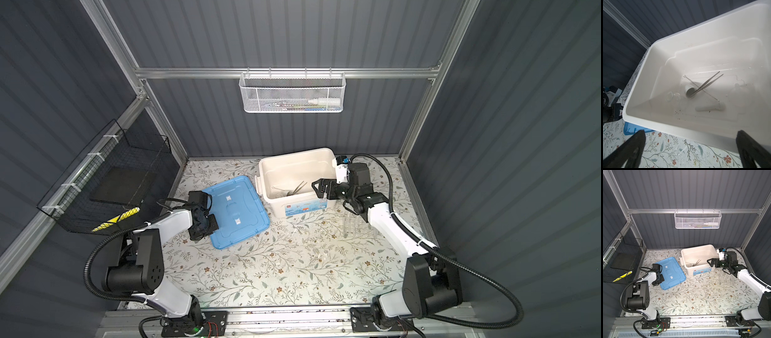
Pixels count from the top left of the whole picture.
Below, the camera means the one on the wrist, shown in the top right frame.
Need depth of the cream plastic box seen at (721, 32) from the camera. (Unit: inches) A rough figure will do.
9 inches
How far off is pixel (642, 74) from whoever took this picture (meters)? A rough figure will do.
0.29 meters
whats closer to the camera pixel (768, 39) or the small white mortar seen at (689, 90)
pixel (768, 39)
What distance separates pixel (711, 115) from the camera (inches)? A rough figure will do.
12 inches
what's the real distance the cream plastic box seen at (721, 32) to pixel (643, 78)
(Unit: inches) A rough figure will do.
10 inches
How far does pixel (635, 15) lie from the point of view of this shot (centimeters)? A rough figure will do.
57 centimeters
